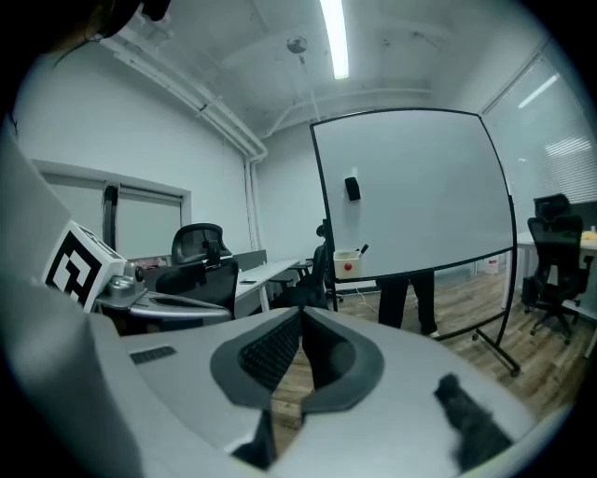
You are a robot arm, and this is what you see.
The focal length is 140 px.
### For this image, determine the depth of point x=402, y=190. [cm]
56.1 cm

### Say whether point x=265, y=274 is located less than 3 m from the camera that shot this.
yes

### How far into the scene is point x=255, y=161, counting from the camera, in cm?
257.3 cm

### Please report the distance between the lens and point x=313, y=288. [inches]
54.5 in

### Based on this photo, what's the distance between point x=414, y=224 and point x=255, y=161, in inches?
114.1 in

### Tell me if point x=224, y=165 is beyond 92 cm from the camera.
yes

